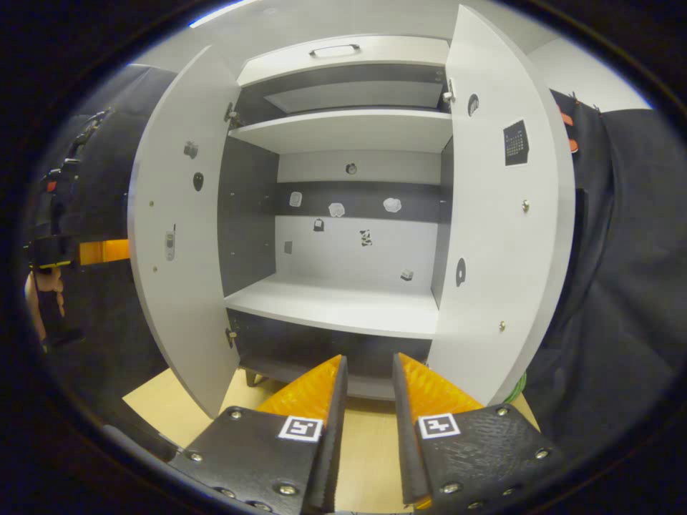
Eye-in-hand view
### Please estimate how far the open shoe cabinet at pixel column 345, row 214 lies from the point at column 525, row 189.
53.1cm

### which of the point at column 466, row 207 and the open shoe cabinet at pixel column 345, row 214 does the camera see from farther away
the open shoe cabinet at pixel column 345, row 214

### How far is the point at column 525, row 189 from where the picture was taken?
10.3cm

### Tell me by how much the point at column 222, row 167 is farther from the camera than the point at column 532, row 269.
31.4cm

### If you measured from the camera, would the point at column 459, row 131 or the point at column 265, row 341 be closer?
the point at column 459, row 131

